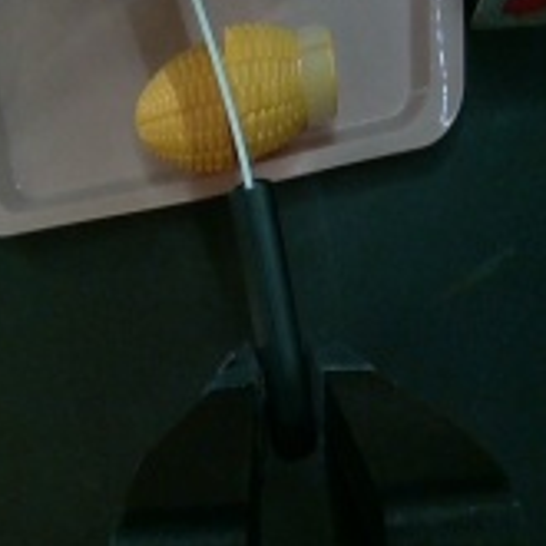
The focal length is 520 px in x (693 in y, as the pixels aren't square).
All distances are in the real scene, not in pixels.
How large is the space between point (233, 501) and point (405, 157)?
161 mm

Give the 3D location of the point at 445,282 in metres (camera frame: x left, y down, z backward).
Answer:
(-0.069, 0.003, -0.207)

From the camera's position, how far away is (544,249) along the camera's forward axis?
0.202m

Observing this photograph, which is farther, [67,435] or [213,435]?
[67,435]

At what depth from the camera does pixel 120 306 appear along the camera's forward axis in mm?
228

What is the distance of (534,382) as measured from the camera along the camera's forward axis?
0.661ft

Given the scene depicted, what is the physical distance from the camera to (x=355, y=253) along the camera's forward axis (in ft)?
0.699

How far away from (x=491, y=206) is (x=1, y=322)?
21.6cm

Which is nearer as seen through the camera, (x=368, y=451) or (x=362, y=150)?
(x=368, y=451)

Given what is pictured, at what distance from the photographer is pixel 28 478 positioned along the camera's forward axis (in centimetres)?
23.3

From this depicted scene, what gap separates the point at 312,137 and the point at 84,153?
0.330 feet

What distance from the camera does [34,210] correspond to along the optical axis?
0.743 ft

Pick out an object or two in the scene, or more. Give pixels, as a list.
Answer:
- thin rod [220,74]

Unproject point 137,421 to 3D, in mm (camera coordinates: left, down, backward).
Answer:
(59, 49, -225)

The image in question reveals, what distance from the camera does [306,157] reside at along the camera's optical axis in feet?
0.680

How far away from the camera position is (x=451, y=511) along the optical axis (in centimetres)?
7.2

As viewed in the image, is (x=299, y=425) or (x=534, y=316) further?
(x=534, y=316)

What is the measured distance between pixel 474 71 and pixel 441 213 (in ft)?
0.145
